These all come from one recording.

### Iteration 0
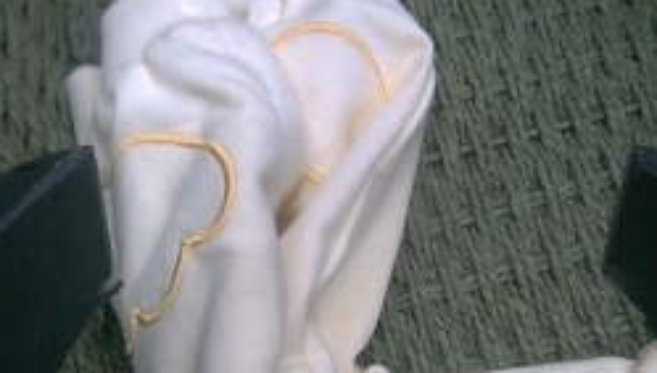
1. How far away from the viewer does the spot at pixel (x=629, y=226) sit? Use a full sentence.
The range from the camera to the spot at pixel (x=629, y=226) is 8.9 centimeters.
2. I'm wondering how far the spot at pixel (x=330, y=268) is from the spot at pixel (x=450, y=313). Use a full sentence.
The Euclidean distance from the spot at pixel (x=450, y=313) to the spot at pixel (x=330, y=268) measures 6.1 centimeters.

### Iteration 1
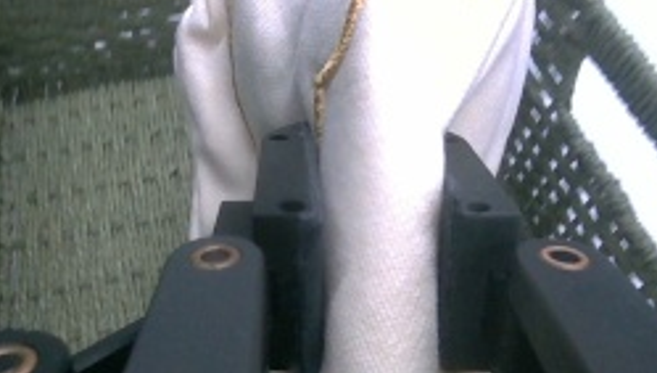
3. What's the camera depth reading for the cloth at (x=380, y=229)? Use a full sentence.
The range from the camera to the cloth at (x=380, y=229) is 9.0 centimeters.
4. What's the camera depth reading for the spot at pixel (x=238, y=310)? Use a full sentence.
From where the picture was taken, the spot at pixel (x=238, y=310) is about 6.7 centimeters away.

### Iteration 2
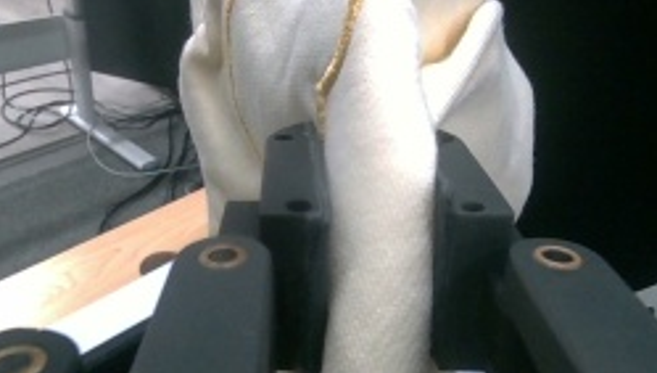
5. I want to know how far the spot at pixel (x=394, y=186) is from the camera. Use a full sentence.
In camera coordinates, the spot at pixel (x=394, y=186) has a depth of 9.3 centimeters.
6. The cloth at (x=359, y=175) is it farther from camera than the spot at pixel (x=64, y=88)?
No

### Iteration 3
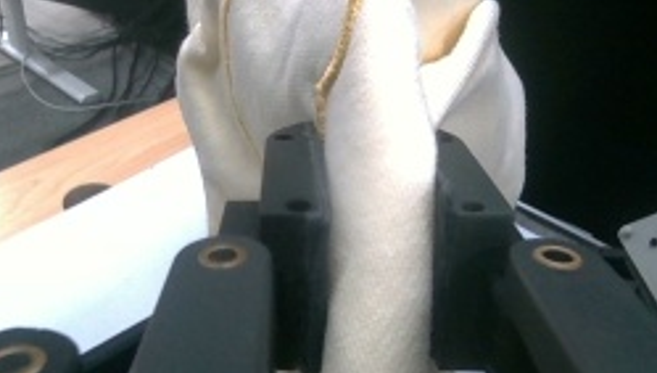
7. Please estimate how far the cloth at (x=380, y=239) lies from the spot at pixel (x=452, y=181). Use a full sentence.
The estimated distance from the spot at pixel (x=452, y=181) to the cloth at (x=380, y=239) is 1.5 centimeters.
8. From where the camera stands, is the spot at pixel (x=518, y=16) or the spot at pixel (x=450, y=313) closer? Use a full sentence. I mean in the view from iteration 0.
Of the spot at pixel (x=518, y=16) and the spot at pixel (x=450, y=313), the lower depth value goes to the spot at pixel (x=450, y=313).
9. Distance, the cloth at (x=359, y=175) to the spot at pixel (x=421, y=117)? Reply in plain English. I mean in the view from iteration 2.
Straight-line distance, the cloth at (x=359, y=175) to the spot at pixel (x=421, y=117): 1.5 centimeters.

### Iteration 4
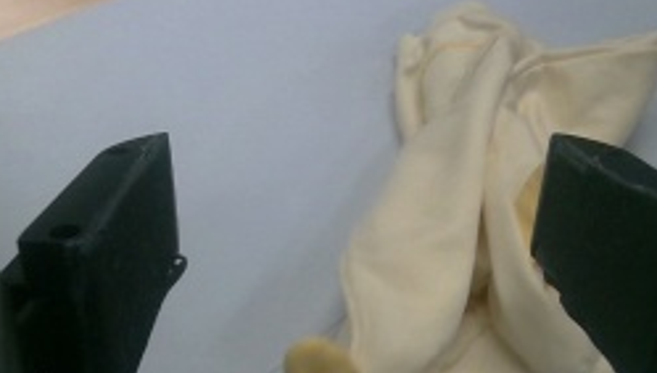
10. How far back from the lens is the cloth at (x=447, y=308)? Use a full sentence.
From the lens, the cloth at (x=447, y=308) is about 20.3 centimeters away.
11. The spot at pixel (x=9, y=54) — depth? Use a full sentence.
The camera sees the spot at pixel (x=9, y=54) at a depth of 37.2 centimeters.
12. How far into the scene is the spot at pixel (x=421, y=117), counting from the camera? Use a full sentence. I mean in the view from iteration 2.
From the lens, the spot at pixel (x=421, y=117) is about 9.9 centimeters away.
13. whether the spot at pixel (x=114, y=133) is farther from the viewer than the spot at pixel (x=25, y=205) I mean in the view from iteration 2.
Yes
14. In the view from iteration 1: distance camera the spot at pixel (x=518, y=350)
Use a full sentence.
Relative to the camera, the spot at pixel (x=518, y=350) sits at a depth of 8.2 centimeters.
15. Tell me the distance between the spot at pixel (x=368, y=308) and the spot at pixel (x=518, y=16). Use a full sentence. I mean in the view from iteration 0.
The spot at pixel (x=518, y=16) lies at a distance from the spot at pixel (x=368, y=308) of about 12.7 centimeters.
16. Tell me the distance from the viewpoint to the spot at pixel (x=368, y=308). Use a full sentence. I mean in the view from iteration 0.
Looking through the camera, the spot at pixel (x=368, y=308) is about 18.1 centimeters away.
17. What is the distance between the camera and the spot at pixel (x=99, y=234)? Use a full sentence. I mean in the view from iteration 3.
The spot at pixel (x=99, y=234) is at a depth of 43.9 centimeters.
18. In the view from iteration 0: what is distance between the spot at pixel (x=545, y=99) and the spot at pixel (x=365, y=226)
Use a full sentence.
From the spot at pixel (x=545, y=99) to the spot at pixel (x=365, y=226) it is 8.7 centimeters.
